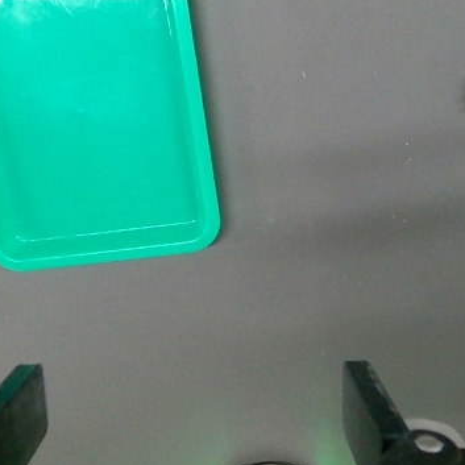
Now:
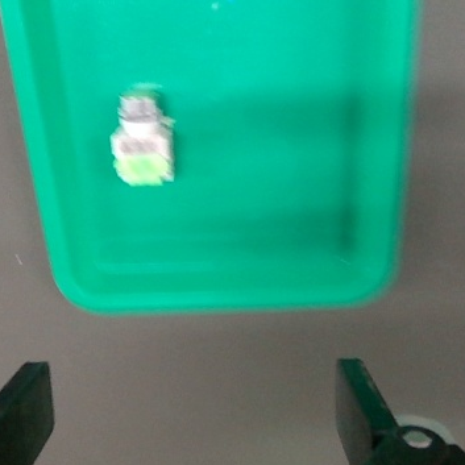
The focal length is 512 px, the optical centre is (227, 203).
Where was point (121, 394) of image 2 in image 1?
[50, 341]
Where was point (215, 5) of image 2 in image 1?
[69, 50]
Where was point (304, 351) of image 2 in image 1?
[180, 296]
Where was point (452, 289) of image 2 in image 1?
[280, 239]
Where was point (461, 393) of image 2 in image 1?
[309, 324]
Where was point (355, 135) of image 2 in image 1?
[181, 128]
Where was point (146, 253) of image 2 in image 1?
[51, 227]
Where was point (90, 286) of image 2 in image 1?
[11, 253]
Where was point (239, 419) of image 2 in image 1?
[141, 357]
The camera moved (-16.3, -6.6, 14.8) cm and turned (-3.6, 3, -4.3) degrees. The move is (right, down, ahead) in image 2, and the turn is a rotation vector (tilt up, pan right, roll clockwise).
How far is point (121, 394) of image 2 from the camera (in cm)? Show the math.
Match in image 1: (50, 341)
Lens distortion: small
Corrected for the turn = (50, 341) rotated by (3.6, -3, 4.3) degrees = (13, 295)
Parallax in x = 13 - 121 = -108 px
Pixels from centre = 13 - 227 = -214 px
Depth = (focal length · move right - pixels from centre · move ahead) / parallax = (512 · (-16.3) - (-214) · 14.8) / (-108) = (-8345.6 - (-3167.2)) / (-108) = -5178.4 / (-108) = 47.9 cm
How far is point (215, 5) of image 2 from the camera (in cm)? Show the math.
Match in image 1: (69, 50)
Lens distortion: small
Corrected for the turn = (69, 50) rotated by (3.6, -3, 4.3) degrees = (49, -2)
Parallax in x = 49 - 215 = -166 px
Pixels from centre = 49 - 227 = -178 px
Depth = (focal length · move right - pixels from centre · move ahead) / parallax = (512 · (-16.3) - (-178) · 14.8) / (-166) = (-8345.6 - (-2634.4)) / (-166) = -5711.2 / (-166) = 34.4 cm
